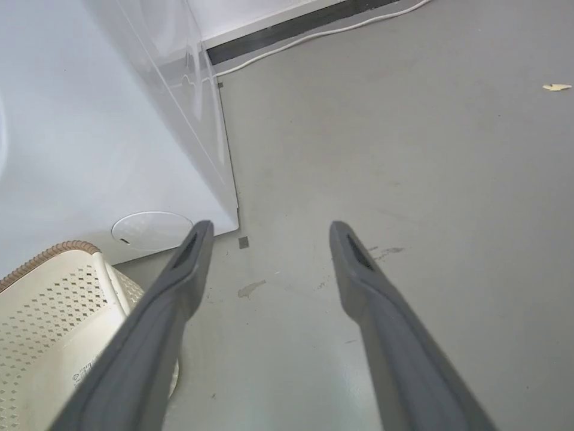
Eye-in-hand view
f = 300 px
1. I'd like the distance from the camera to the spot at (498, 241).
The spot at (498, 241) sits about 42.5 centimetres away.
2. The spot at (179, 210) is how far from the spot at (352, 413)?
33.1 centimetres
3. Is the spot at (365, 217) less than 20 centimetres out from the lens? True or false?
False
